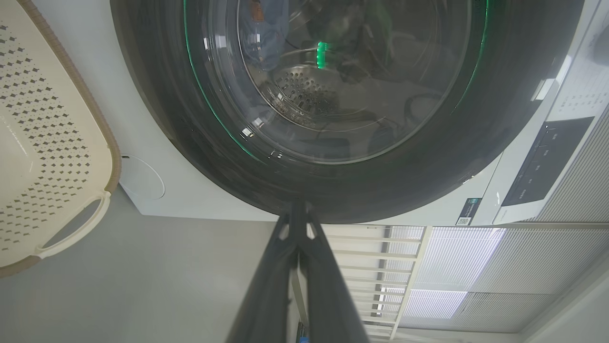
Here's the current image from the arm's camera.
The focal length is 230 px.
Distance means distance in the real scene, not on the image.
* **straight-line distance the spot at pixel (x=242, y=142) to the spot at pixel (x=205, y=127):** 0.05 m
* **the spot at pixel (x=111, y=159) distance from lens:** 0.31 m
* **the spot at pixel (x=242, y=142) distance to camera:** 0.32 m
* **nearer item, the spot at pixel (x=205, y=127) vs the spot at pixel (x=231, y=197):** The spot at pixel (x=205, y=127)
